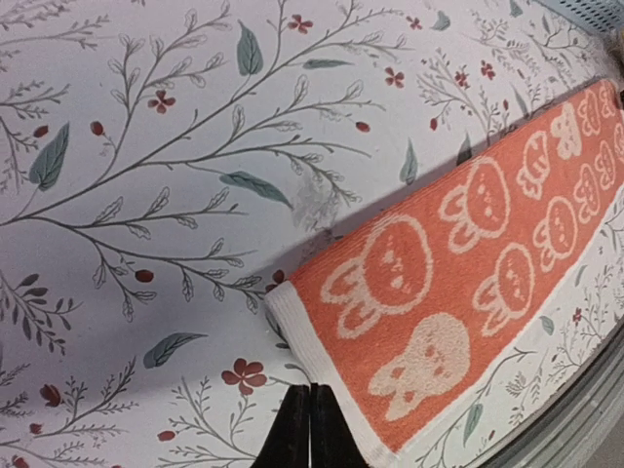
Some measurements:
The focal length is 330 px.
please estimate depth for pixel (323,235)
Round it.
about 0.16 metres
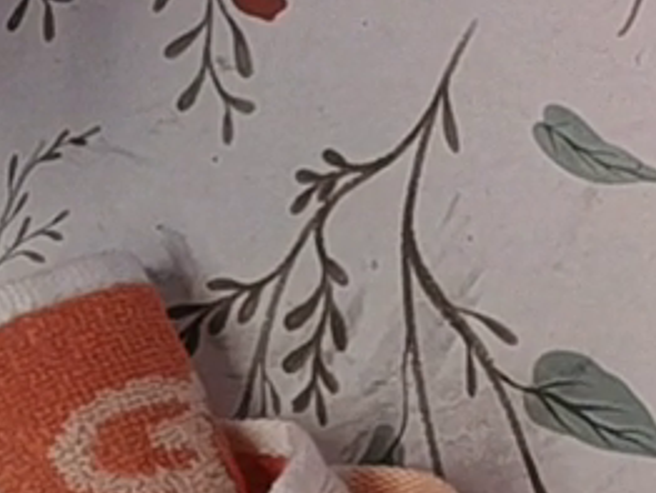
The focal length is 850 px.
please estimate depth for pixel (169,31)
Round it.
about 0.16 metres
